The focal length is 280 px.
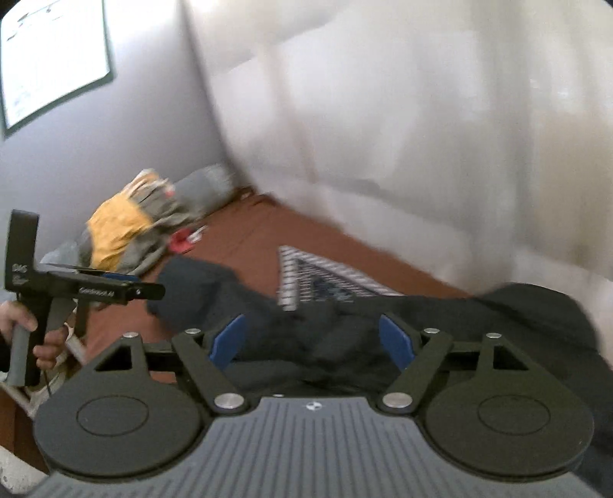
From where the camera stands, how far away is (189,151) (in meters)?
1.042

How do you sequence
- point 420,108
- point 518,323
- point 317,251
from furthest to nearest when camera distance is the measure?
point 317,251
point 420,108
point 518,323

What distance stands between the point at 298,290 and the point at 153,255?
457mm

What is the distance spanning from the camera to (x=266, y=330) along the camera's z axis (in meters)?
0.358

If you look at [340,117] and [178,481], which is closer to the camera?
[178,481]

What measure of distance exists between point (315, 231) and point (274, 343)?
18.88 inches

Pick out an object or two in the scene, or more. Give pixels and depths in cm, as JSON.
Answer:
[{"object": "grey-and-white patterned cloth", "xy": [322, 279], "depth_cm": 62.6}]

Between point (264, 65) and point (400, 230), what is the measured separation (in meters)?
0.496

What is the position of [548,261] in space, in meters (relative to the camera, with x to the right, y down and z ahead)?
(0.329, 0.015, 0.286)

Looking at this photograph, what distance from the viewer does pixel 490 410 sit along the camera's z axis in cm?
4.6

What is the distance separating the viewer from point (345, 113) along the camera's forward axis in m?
0.490

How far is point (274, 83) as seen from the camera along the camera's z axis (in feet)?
1.990

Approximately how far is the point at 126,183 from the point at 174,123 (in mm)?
297

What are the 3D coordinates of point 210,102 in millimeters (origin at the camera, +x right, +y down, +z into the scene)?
(-366, -582, 1000)

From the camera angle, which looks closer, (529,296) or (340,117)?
(529,296)

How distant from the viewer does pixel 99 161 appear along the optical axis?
84.9 centimetres

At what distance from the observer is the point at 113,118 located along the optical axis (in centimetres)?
82.1

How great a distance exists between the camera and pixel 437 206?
432 millimetres
